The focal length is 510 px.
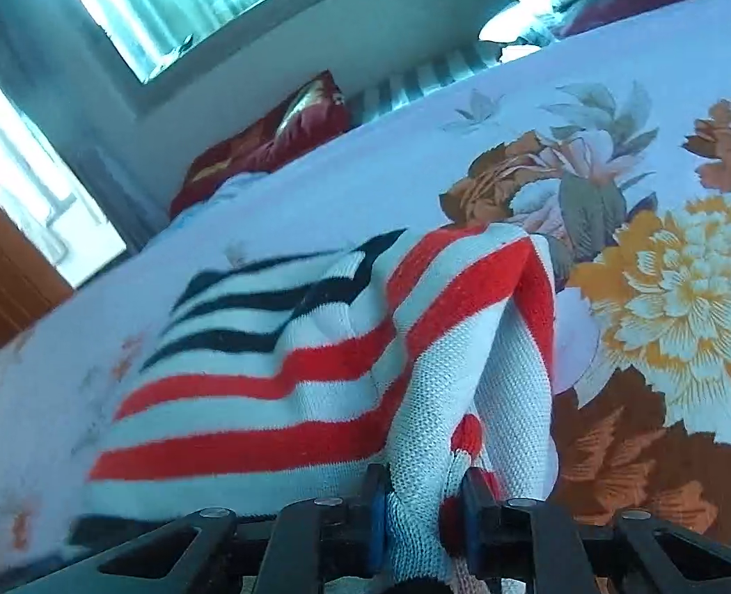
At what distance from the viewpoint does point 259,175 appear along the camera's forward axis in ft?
3.581

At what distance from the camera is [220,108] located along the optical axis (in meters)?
1.856

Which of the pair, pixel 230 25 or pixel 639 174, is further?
pixel 230 25

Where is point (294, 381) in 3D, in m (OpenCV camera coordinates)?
(-0.028, 0.033, 0.204)

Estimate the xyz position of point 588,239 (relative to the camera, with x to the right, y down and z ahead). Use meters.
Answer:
(0.109, -0.031, 0.240)

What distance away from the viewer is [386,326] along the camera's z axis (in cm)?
19.7

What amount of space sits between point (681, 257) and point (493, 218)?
0.117 meters

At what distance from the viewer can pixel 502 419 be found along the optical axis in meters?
0.173

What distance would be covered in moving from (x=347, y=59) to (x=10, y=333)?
206.4 centimetres

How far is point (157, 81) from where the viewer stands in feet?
6.008

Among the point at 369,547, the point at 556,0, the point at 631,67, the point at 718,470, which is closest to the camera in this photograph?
the point at 369,547

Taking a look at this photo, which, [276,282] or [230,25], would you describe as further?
[230,25]

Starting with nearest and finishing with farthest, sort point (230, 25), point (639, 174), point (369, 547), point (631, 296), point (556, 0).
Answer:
point (369, 547)
point (631, 296)
point (639, 174)
point (556, 0)
point (230, 25)

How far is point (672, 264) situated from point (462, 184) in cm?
16.6

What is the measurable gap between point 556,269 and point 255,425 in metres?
0.156

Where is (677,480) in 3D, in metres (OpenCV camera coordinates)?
(0.100, 0.058, 0.138)

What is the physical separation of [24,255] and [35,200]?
5.666 feet

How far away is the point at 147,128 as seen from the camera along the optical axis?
1.914 metres

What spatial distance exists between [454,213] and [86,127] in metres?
2.035

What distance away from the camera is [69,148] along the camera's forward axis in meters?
1.798

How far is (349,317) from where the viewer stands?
21.7cm

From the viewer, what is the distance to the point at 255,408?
0.652 feet

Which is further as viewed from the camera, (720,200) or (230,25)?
(230,25)
